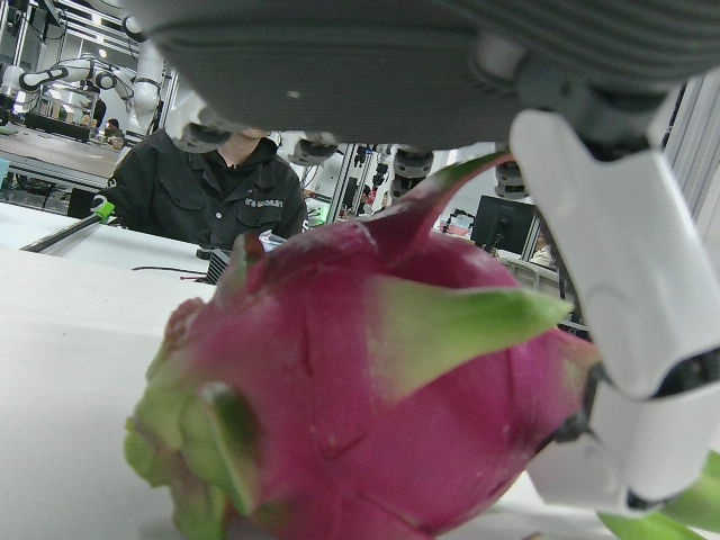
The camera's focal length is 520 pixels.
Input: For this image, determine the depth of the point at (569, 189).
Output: The depth is 7.5 cm.
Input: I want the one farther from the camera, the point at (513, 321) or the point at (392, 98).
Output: Probably the point at (513, 321).
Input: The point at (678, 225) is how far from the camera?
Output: Looks like 7.1 cm.
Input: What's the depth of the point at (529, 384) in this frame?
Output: Approximately 12.0 cm.
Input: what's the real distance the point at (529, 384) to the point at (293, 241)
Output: My estimate is 7.0 cm.
